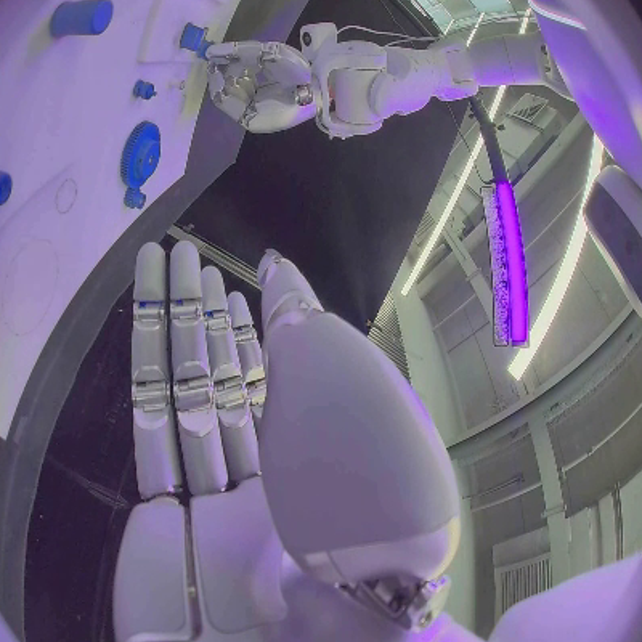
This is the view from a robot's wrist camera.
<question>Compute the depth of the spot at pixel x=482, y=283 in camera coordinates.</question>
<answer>200.8 cm</answer>
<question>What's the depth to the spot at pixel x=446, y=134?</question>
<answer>115.1 cm</answer>
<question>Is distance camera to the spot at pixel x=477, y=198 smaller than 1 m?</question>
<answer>No</answer>
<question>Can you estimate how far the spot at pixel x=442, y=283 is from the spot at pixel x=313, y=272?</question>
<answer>259.3 cm</answer>
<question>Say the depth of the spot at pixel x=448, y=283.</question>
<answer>292.5 cm</answer>
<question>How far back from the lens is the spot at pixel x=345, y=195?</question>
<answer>113.7 cm</answer>
